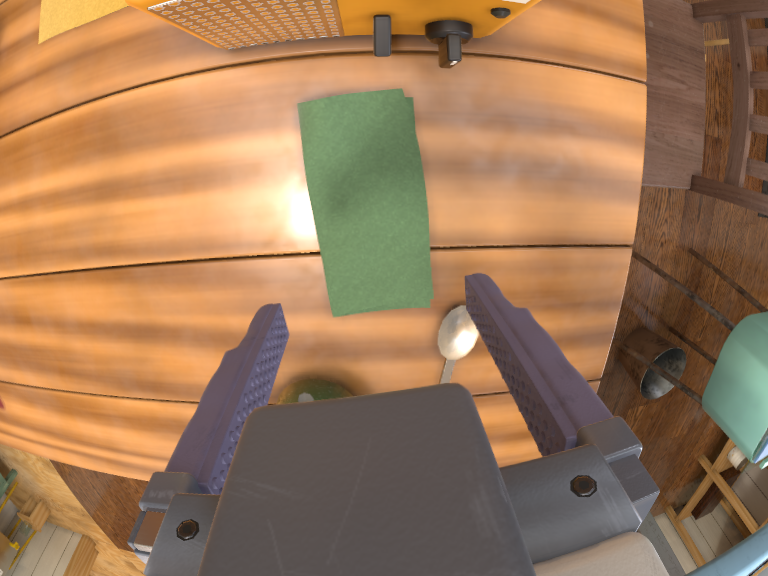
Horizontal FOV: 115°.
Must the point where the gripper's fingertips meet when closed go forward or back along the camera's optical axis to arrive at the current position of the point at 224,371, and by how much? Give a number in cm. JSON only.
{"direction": "back", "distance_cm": 5.1}

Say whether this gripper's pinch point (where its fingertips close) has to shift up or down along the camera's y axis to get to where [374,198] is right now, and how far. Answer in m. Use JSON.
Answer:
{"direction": "up", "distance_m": 0.074}

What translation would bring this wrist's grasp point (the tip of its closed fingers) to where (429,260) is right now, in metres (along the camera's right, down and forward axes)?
(0.040, -0.029, 0.128)

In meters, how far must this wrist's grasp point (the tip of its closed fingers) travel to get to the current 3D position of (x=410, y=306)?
0.147

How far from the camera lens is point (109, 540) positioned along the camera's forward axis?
5.945 ft

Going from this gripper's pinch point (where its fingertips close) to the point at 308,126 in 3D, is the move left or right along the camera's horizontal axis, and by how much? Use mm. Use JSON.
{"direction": "left", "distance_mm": 48}

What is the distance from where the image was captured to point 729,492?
138.4cm

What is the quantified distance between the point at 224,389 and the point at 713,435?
2.758 m

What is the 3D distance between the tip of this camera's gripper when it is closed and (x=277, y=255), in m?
0.153

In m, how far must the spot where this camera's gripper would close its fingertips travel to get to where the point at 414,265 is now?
0.134

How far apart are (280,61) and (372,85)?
0.227ft

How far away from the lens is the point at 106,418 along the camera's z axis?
35.6cm

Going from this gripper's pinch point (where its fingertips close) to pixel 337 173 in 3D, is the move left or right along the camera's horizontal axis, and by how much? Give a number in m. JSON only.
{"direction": "left", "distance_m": 0.029}

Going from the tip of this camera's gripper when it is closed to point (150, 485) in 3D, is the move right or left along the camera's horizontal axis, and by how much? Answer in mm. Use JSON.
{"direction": "left", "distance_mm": 50}

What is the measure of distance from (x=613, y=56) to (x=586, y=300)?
0.219m

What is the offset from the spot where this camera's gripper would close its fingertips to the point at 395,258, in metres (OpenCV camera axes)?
(0.013, -0.031, 0.126)

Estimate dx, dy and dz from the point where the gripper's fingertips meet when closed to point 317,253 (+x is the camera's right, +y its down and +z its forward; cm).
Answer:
(-4.8, -3.5, 12.7)

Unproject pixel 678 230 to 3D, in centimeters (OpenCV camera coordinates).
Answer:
(108.3, -21.1, 111.0)

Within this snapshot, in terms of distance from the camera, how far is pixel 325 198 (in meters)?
0.274

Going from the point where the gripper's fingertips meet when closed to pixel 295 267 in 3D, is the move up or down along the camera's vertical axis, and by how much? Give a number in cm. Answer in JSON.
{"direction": "up", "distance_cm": 2.4}
